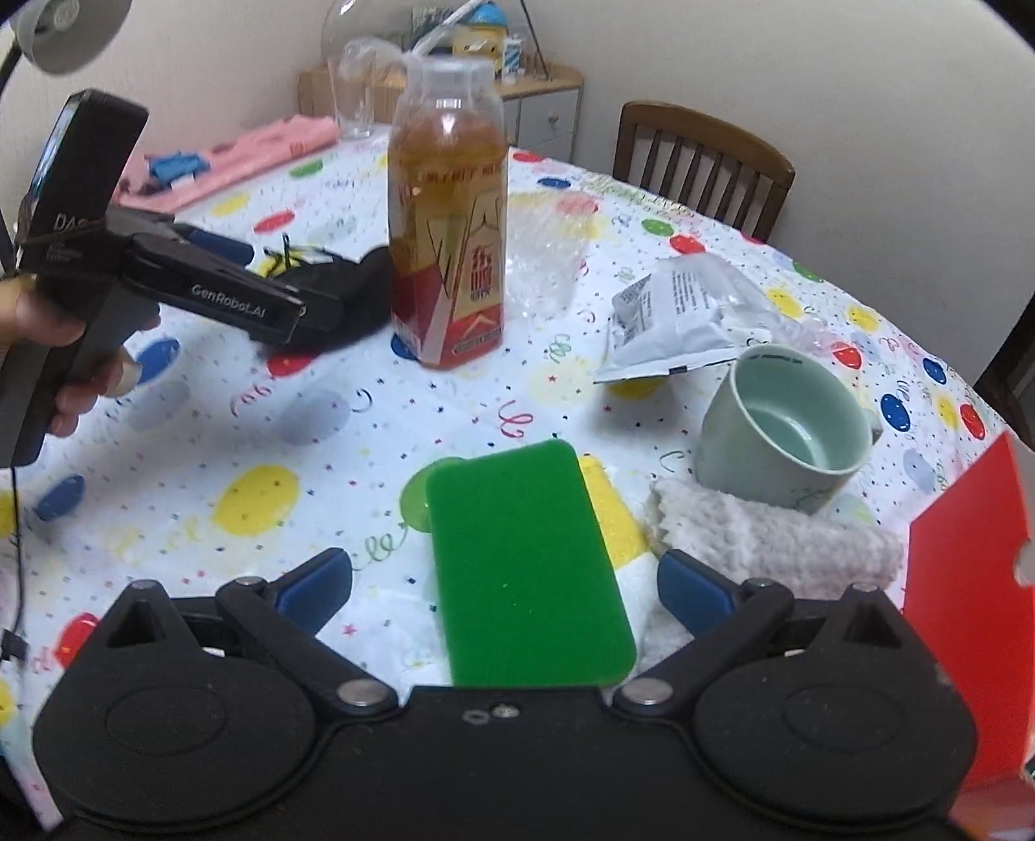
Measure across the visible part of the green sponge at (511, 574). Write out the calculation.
Actual span: about 6.9 cm
Endpoints: (437, 589), (609, 556)
Span in the image = sqrt((609 - 437)^2 + (589 - 556)^2) = 175 px
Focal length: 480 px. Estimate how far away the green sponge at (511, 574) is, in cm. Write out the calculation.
Depth = focal length * actual span / span in the image = 480 * 6.9 / 175 = 18.9 cm
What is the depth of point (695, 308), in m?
0.240
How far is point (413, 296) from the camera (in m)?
0.269
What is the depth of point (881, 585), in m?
0.177
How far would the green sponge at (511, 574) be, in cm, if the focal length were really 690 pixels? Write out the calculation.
Depth = focal length * actual span / span in the image = 690 * 6.9 / 175 = 27.2 cm
